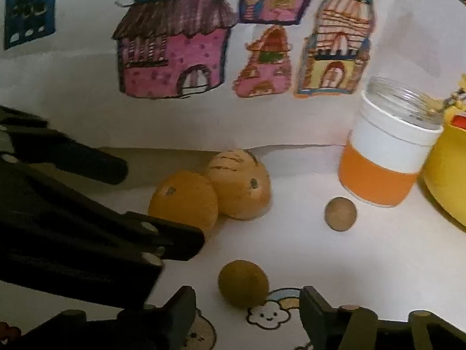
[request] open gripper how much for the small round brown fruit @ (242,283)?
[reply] around 2.8 cm
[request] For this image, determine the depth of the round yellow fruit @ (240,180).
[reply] around 22.1 cm
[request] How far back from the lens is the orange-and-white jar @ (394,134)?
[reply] around 25.5 cm
